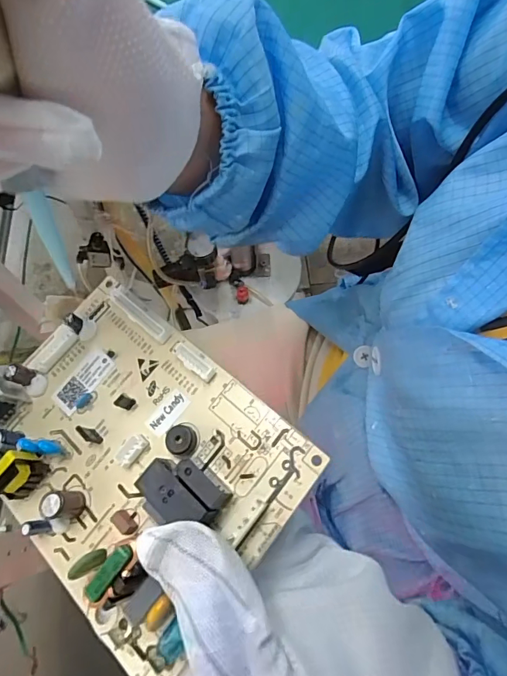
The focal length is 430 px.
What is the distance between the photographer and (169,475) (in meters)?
0.171

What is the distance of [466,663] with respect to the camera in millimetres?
185

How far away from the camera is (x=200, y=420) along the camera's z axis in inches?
7.52

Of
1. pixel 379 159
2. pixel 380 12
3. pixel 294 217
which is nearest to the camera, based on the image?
pixel 294 217

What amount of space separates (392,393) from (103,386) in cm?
15.4

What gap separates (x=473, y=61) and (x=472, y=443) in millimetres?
195

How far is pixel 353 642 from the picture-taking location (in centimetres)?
16.0

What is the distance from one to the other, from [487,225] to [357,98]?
11.0 centimetres

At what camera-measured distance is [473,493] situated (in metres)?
0.203

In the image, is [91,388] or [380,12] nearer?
[91,388]

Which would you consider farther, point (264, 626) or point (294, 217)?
point (294, 217)

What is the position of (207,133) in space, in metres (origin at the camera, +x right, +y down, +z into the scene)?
(-0.019, -0.084, 0.168)

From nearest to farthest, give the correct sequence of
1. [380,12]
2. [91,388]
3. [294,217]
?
1. [91,388]
2. [294,217]
3. [380,12]

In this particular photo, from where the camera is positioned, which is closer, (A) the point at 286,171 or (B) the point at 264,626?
(B) the point at 264,626

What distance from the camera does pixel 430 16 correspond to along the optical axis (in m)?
0.213

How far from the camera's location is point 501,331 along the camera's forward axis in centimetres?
20.1

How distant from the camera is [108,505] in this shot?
0.188 m

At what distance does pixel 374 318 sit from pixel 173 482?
0.930 feet

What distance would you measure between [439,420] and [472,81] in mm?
180

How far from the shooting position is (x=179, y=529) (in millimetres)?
155

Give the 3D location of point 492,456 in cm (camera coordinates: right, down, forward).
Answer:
(10.6, 5.1, 19.7)

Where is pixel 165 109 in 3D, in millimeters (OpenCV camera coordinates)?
(-29, -77, 137)
